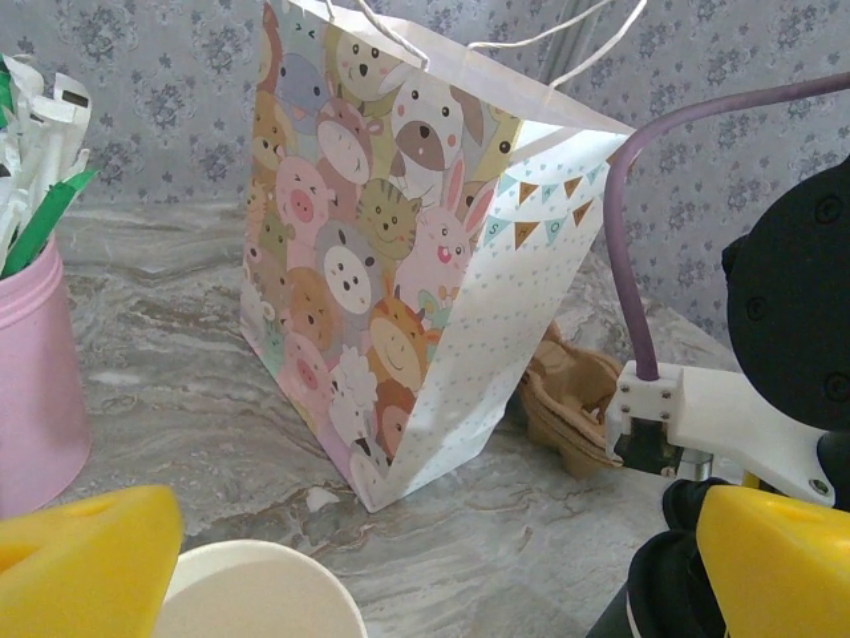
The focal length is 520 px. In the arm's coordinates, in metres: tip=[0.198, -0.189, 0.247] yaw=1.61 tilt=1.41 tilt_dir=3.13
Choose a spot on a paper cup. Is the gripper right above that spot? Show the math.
Paper cup: at (234, 588)
Where the gripper would land: below the picture
Gap right in the picture ≈ -0.043 m
Gap up in the picture ≈ 0.046 m
Picture right, in the arm's axes = (cos(yaw), sin(yaw)) = (cos(1.61), sin(1.61)) = (-0.039, 0.999)
Picture up, in the arm's axes = (-sin(yaw), cos(yaw)) = (-0.999, -0.039)
Move = gap right × picture right + gap up × picture up = -0.043 × (-0.039, 0.999) + 0.046 × (-0.999, -0.039) = (-0.044, -0.045) m
Target = tip + move = (0.198, -0.189) + (-0.044, -0.045) = (0.154, -0.234) m
Distance to move = √((-0.044)² + (-0.045)²) = 0.063 m
Lined up (within 0.02 m)? 0.063 ≥ 0.02, so no
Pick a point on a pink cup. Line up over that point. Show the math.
Pink cup: at (45, 437)
Where the gripper would land: below the picture
Gap right in the picture ≈ -0.169 m
Gap up in the picture ≈ 0.135 m
Picture right, in the arm's axes = (cos(yaw), sin(yaw)) = (cos(1.61), sin(1.61)) = (-0.039, 0.999)
Picture up, in the arm's axes = (-sin(yaw), cos(yaw)) = (-0.999, -0.039)
Move = gap right × picture right + gap up × picture up = -0.169 × (-0.039, 0.999) + 0.135 × (-0.999, -0.039) = (-0.128, -0.174) m
Target = tip + move = (0.198, -0.189) + (-0.128, -0.174) = (0.070, -0.363) m
Distance to move = √((-0.128)² + (-0.174)²) = 0.216 m
Lined up already (within 0.02 m)? 0.216 ≥ 0.02, so no
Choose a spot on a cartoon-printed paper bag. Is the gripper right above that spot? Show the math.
Cartoon-printed paper bag: at (426, 205)
Where the gripper would land: below the picture
Gap right in the picture ≈ 0.000 m
Gap up in the picture ≈ 0.186 m
Picture right, in the arm's axes = (cos(yaw), sin(yaw)) = (cos(1.61), sin(1.61)) = (-0.039, 0.999)
Picture up, in the arm's axes = (-sin(yaw), cos(yaw)) = (-0.999, -0.039)
Move = gap right × picture right + gap up × picture up = 0.000 × (-0.039, 0.999) + 0.186 × (-0.999, -0.039) = (-0.186, -0.007) m
Target = tip + move = (0.198, -0.189) + (-0.186, -0.007) = (0.012, -0.196) m
Distance to move = √((-0.186)² + (-0.007)²) = 0.186 m
Lined up (within 0.02 m)? 0.186 ≥ 0.02, so no
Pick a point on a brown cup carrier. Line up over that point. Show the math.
Brown cup carrier: at (567, 386)
Where the gripper would land: below the picture
Gap right in the picture ≈ 0.179 m
Gap up in the picture ≈ 0.297 m
Picture right, in the arm's axes = (cos(yaw), sin(yaw)) = (cos(1.61), sin(1.61)) = (-0.039, 0.999)
Picture up, in the arm's axes = (-sin(yaw), cos(yaw)) = (-0.999, -0.039)
Move = gap right × picture right + gap up × picture up = 0.179 × (-0.039, 0.999) + 0.297 × (-0.999, -0.039) = (-0.304, 0.167) m
Target = tip + move = (0.198, -0.189) + (-0.304, 0.167) = (-0.106, -0.022) m
Distance to move = √((-0.304)² + 0.167²) = 0.347 m
Lined up already (within 0.02 m)? 0.347 ≥ 0.02, so no
